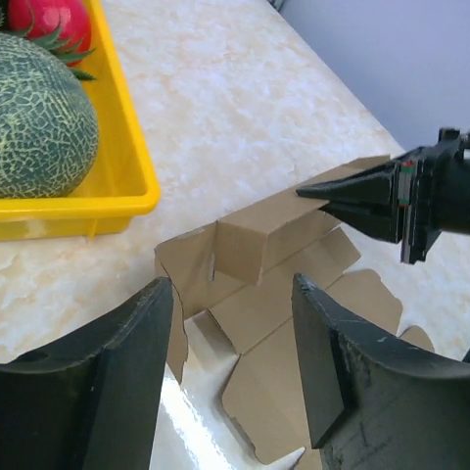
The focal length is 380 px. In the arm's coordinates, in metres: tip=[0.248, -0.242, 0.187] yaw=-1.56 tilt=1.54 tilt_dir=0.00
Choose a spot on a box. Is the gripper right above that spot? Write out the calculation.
Box: at (282, 294)
Going straight down, the gripper lands at: (132, 396)
Offset right in the image: about 0.133 m
Offset up in the image: about 0.115 m
Image right, in the arm's axes = (cos(yaw), sin(yaw)) = (cos(-1.56), sin(-1.56)) = (0.011, -1.000)
Image up, in the arm's axes = (-sin(yaw), cos(yaw)) = (1.000, 0.011)
Move = offset right * image right + offset up * image up = 0.133 * (0.011, -1.000) + 0.115 * (1.000, 0.011) = (0.116, -0.132) m
New position = tip + move = (0.248, -0.242) + (0.116, -0.132) = (0.364, -0.374) m
Length of the move = sqrt(0.116^2 + (-0.132)^2) = 0.176 m
Lined up (within 0.02 m)? 0.176 >= 0.02, so no
